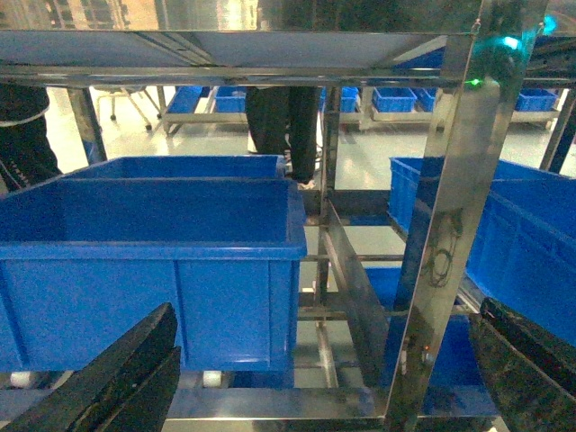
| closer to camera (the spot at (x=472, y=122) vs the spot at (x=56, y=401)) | the spot at (x=56, y=401) |
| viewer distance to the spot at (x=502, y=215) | 21.0in |
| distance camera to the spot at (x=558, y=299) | 17.1in |
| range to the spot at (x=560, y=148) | 39.6in |
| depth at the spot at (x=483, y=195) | 10.3in |
